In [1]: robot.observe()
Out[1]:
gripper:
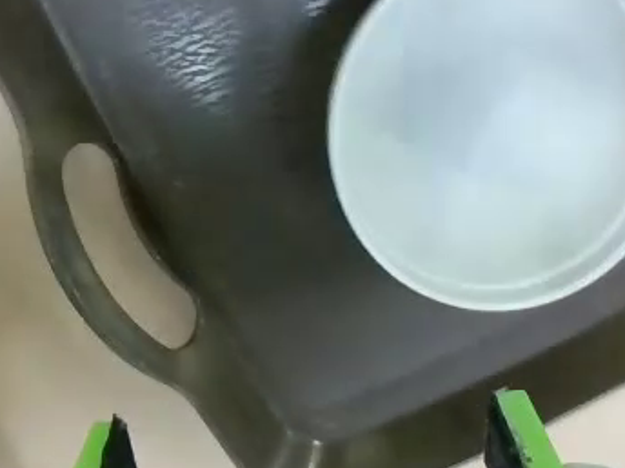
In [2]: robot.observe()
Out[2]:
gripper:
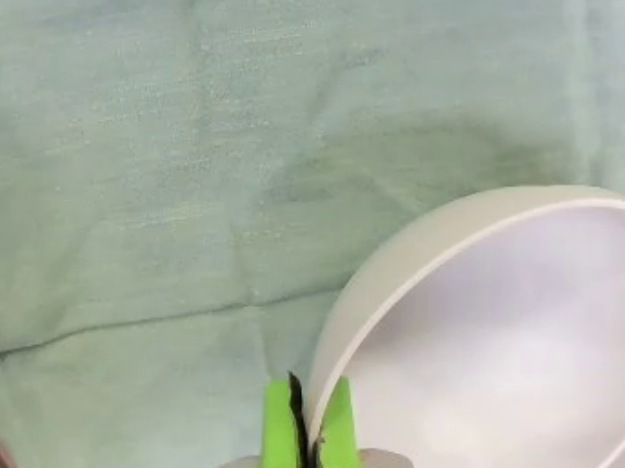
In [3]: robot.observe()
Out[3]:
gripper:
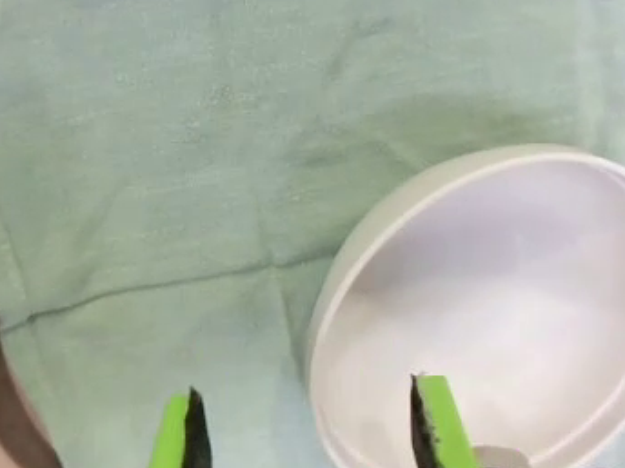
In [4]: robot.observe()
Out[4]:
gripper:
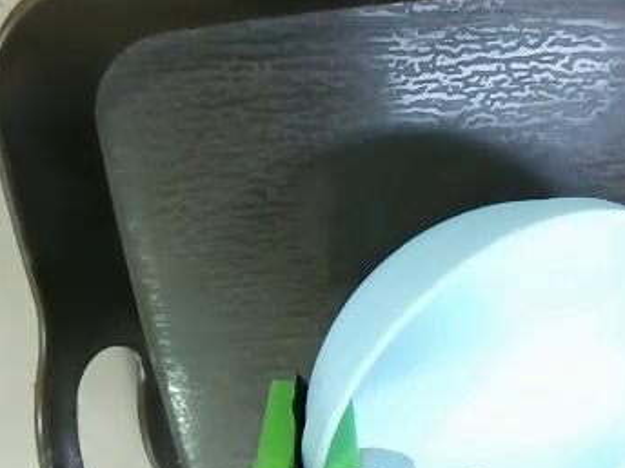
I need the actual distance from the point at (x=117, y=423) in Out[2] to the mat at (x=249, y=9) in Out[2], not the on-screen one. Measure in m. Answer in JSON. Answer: {"value_m": 0.130}
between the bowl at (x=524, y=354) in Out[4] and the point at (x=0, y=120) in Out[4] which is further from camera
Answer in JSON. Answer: {"value": "bowl at (x=524, y=354) in Out[4]"}
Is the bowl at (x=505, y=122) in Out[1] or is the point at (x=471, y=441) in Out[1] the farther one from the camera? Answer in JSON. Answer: {"value": "point at (x=471, y=441) in Out[1]"}
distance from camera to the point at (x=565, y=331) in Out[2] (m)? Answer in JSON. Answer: {"value_m": 0.172}
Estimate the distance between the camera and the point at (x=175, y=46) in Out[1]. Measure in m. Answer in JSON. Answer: {"value_m": 0.215}
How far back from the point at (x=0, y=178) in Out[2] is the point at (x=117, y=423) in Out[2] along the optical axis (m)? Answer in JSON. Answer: {"value_m": 0.040}
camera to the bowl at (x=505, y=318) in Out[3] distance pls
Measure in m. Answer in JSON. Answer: {"value_m": 0.215}
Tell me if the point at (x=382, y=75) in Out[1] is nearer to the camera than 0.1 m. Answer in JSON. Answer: {"value": false}
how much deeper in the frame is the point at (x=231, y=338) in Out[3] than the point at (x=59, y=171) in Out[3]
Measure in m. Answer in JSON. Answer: {"value_m": 0.038}
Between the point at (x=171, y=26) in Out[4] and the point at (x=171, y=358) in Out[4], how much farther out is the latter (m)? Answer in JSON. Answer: {"value_m": 0.042}
